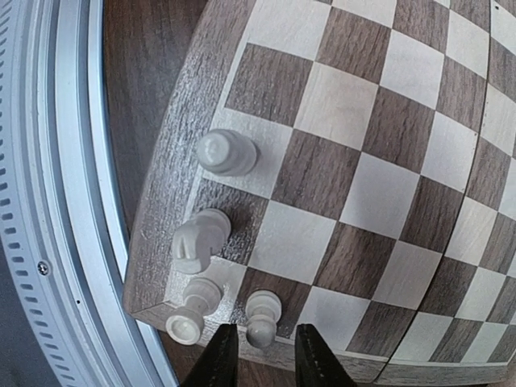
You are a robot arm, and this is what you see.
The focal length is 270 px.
Q1. Horizontal alignment with the checkered wooden board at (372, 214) requires moving which way, left or right?
A1. Right.

Q2. Identify whether the end effector should move up or down in the wrist image to point at the checkered wooden board.
A2. Up.

